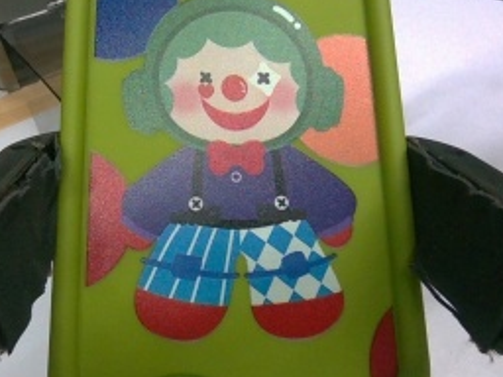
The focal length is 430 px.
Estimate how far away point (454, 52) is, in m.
0.427
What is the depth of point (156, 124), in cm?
8.9
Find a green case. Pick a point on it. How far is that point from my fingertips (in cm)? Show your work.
Where the fingertips would meet: at (226, 174), depth ≈ 11.4 cm
Green case: at (234, 277), depth ≈ 8.3 cm
Ahead = object depth − fingertip depth = 8.3 − 11.4 = -3.1 cm
Right of the fingertips ≈ -0.1 cm
Down from the fingertips ≈ 1.8 cm
Distance = √(ahead² + right² + down²) = √((-3.1)² + (-0.1)² + 1.8²) = 3.6 cm
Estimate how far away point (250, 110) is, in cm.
8.9
